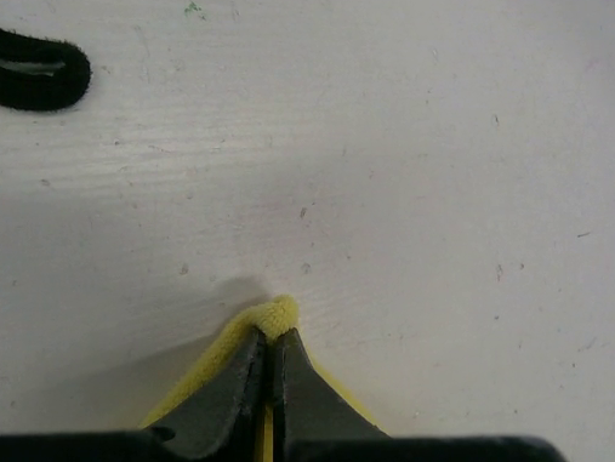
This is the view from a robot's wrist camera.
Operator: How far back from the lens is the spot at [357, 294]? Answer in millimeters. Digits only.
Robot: 172
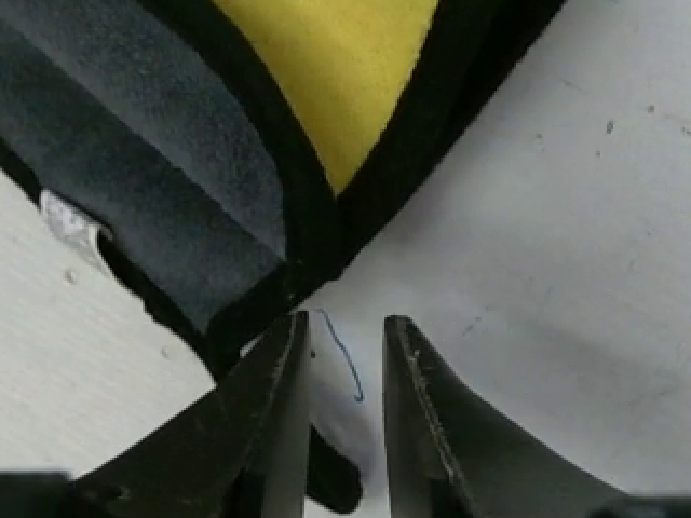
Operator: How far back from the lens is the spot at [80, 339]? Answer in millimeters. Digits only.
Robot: 222
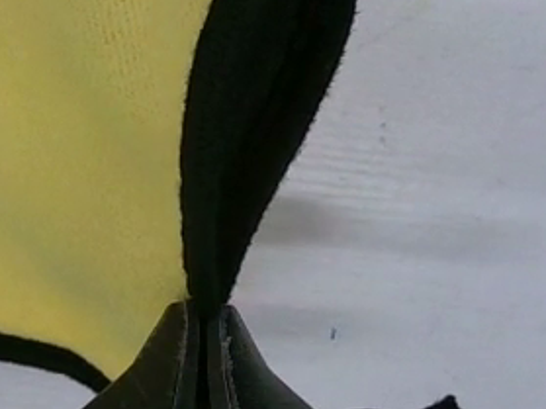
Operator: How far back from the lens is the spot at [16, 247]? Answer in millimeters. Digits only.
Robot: 245
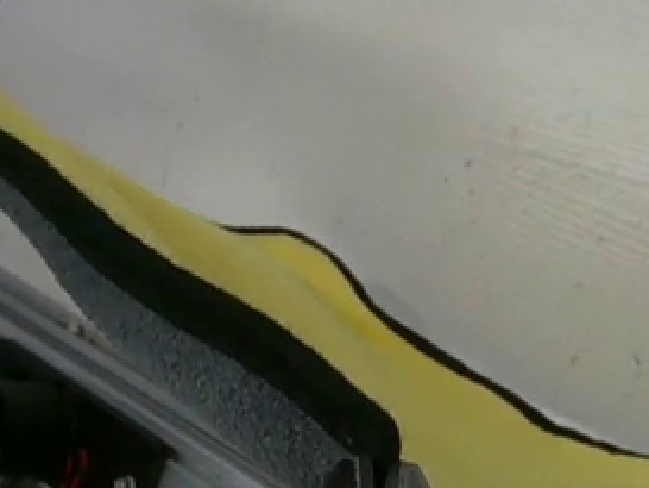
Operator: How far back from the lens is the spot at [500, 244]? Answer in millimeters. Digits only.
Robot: 479
